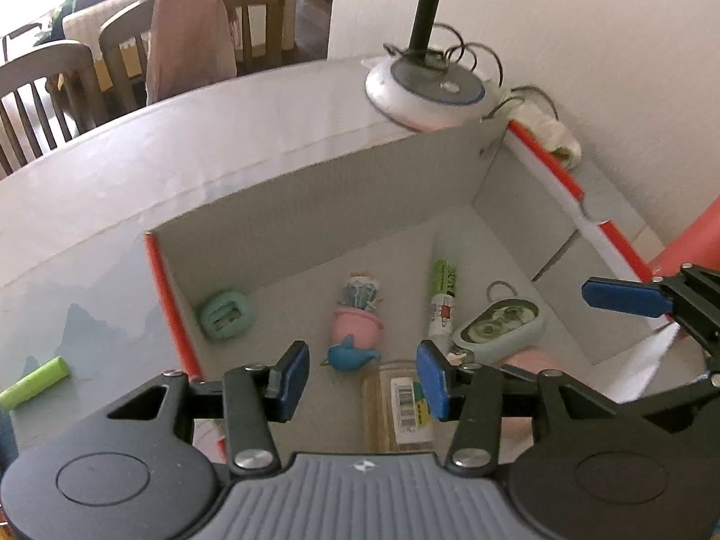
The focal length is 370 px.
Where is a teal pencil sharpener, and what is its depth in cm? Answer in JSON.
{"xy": [227, 313], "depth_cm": 23.4}
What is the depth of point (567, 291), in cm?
26.7
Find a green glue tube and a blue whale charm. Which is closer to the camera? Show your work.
Green glue tube: at (443, 295), depth ≈ 25.9 cm
Blue whale charm: at (350, 358), depth ≈ 22.0 cm
Compare the depths: 22.0 < 25.9
Closer to the camera: blue whale charm
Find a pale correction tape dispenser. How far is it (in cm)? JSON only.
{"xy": [499, 325], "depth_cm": 23.6}
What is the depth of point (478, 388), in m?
0.09
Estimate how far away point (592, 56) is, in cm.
39.7
